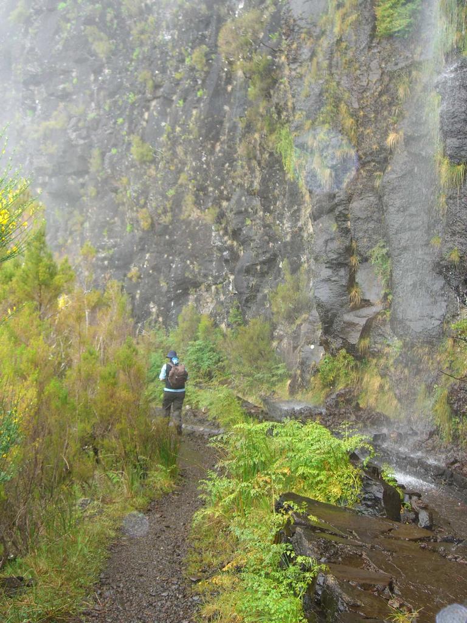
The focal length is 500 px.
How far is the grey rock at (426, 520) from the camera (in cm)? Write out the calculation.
Edges: (425, 508), (426, 529)
Actual size ≈ 23.7 cm
Apparent size = sqrt((426 - 425)^2 + (529 - 508)^2) = 21 px
Distance from the camera = focal length * actual size / apparent size = 500 * 23.7 / 21 = 564.3 cm
